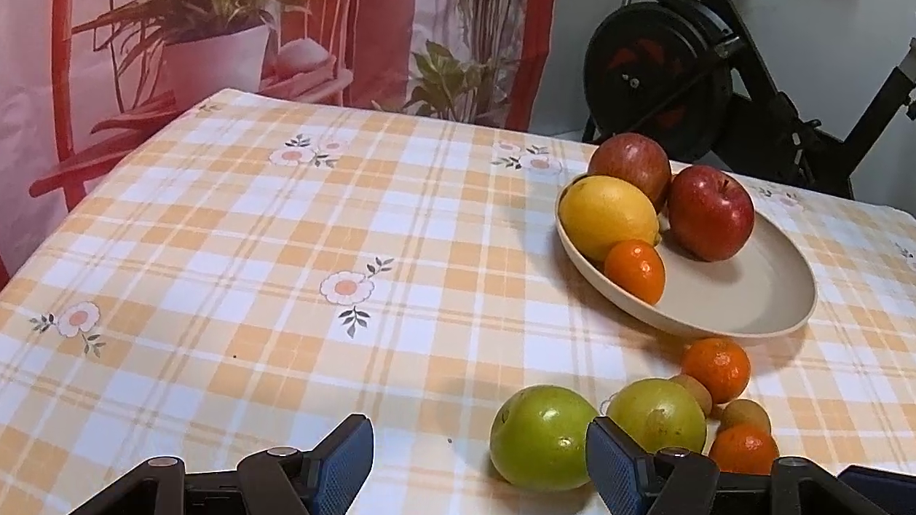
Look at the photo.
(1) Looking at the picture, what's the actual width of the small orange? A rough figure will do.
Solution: Approx. 4 centimetres.
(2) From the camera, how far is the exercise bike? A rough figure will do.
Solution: Approx. 113 centimetres.
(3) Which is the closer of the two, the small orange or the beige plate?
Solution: The small orange.
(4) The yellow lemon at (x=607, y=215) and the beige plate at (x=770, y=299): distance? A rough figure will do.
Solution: Approx. 14 centimetres.
